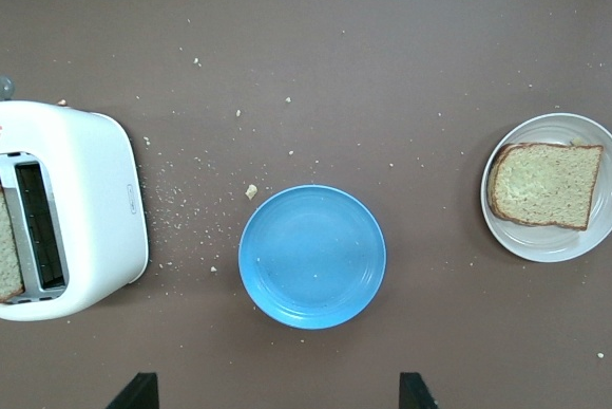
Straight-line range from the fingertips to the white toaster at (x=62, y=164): 0.348m.
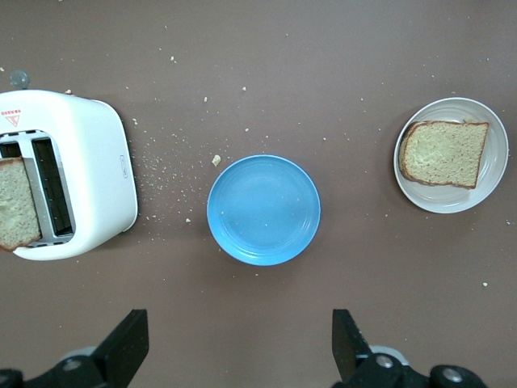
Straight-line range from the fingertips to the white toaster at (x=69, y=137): 0.353m.
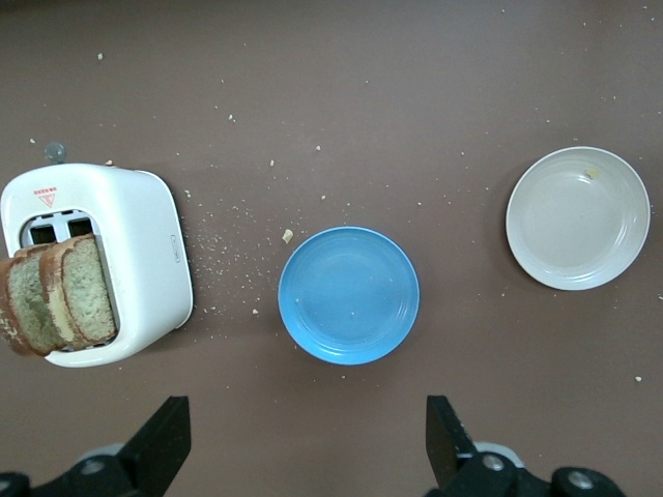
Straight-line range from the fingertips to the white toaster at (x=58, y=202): 0.396m.
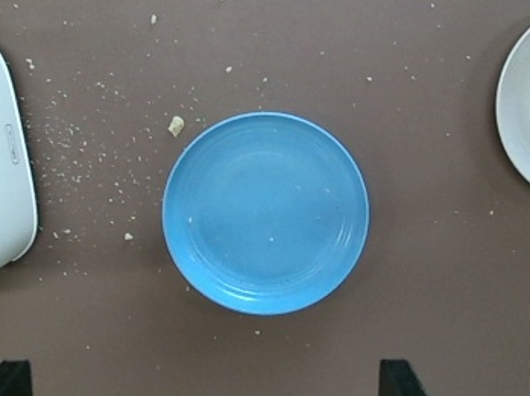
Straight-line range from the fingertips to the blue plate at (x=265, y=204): 0.420m.
